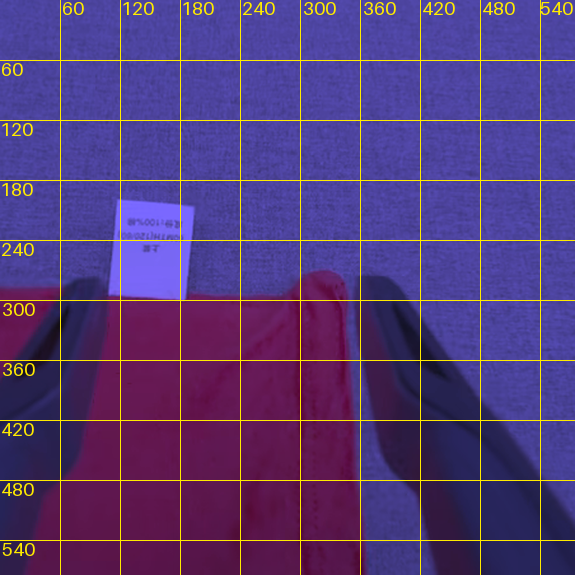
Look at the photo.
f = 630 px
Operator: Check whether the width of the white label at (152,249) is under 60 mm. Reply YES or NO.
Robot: YES
